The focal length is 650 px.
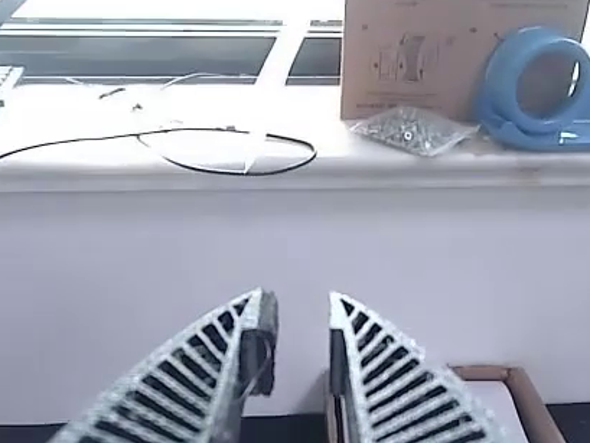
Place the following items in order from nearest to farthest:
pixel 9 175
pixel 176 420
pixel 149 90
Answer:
pixel 176 420 < pixel 9 175 < pixel 149 90

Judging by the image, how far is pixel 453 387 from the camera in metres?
0.101

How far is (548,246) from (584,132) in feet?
0.336

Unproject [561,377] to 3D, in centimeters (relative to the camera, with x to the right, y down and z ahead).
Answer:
(23.7, 13.8, 58.4)

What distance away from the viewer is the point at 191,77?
0.611 m

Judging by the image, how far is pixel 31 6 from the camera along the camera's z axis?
25.31 inches

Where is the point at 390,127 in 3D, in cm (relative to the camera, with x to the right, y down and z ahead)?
(6.9, -6.8, 47.3)

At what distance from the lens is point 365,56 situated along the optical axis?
46.9 centimetres

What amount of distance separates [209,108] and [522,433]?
35.9 centimetres

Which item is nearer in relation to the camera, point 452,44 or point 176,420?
point 176,420

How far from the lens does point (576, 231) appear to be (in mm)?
516

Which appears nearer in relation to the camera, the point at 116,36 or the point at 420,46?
the point at 420,46

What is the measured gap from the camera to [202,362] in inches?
4.33

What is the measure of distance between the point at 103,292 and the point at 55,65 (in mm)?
243

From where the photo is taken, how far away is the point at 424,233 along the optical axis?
0.513m

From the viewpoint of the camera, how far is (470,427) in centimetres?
9.3

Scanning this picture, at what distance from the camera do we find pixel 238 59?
634mm

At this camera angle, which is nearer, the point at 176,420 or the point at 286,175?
the point at 176,420

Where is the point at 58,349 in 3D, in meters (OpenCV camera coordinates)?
(-0.196, 0.106, 0.552)

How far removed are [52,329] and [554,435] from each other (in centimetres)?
40.4

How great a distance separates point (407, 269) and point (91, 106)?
28.9 cm

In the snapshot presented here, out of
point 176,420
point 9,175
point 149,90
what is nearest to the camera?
point 176,420

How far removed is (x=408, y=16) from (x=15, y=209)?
317mm
